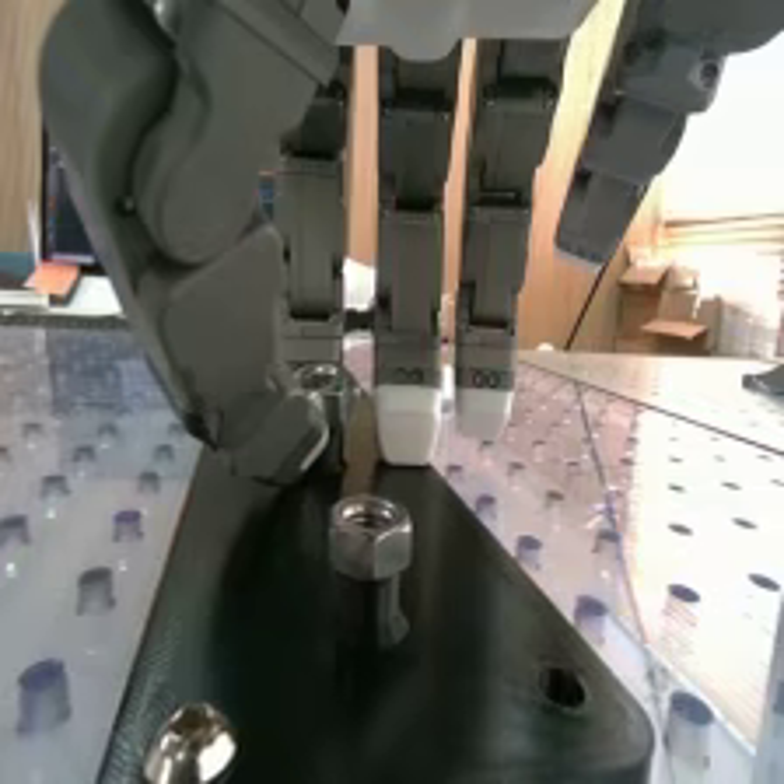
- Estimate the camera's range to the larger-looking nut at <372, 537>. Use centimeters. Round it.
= 7
